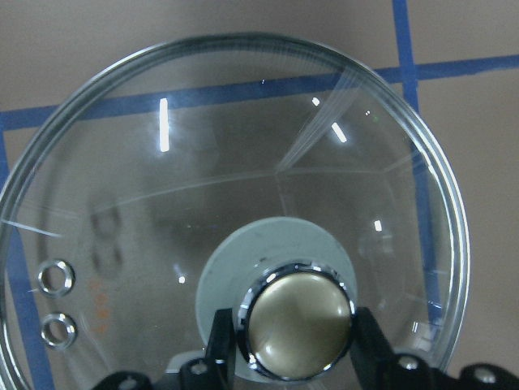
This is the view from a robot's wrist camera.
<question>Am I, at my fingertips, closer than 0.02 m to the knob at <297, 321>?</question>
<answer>nope</answer>
